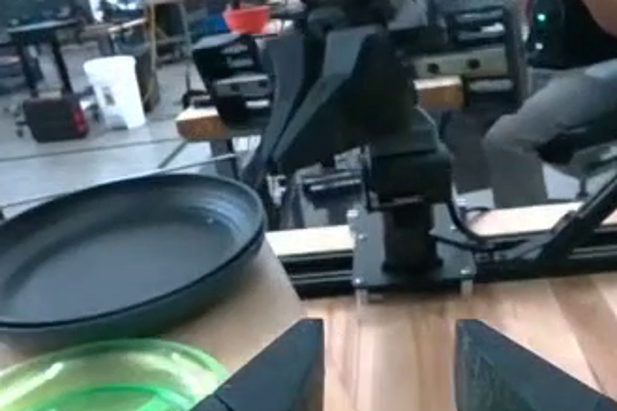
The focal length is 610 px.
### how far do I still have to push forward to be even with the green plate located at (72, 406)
14.8 cm

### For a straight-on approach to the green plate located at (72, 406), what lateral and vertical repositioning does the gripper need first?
14.0 cm to the left and 11.7 cm down

